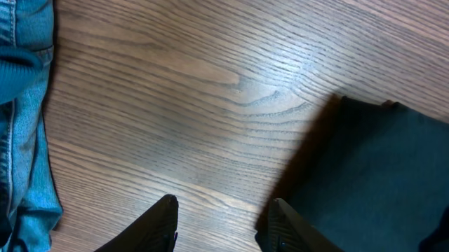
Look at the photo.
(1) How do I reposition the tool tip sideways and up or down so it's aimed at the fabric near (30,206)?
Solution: left 20.4 cm, down 10.8 cm
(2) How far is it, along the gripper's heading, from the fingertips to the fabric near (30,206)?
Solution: approx. 10.4 cm
